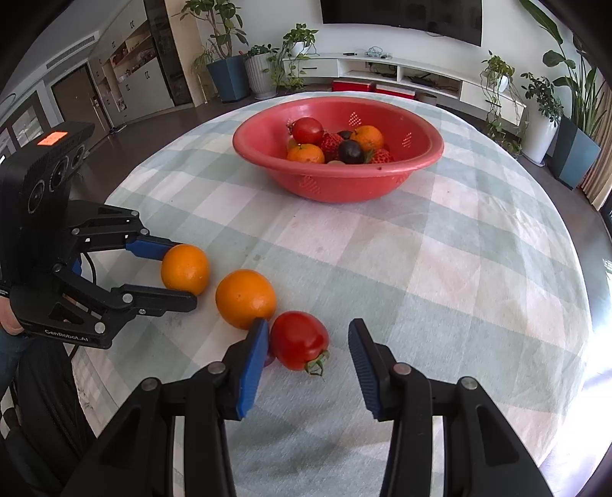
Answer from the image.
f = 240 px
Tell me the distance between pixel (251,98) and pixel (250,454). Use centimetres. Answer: It's about 272.9 centimetres.
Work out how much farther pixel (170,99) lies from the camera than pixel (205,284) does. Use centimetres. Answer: Just about 213.8 centimetres.
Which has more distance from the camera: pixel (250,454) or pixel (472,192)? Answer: That would be pixel (472,192).
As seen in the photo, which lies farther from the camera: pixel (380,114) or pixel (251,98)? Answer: Pixel (251,98) is farther.
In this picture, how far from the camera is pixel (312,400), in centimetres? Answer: Somewhere near 11.8 centimetres.
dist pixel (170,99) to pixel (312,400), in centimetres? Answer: Somewhere around 380.8 centimetres.
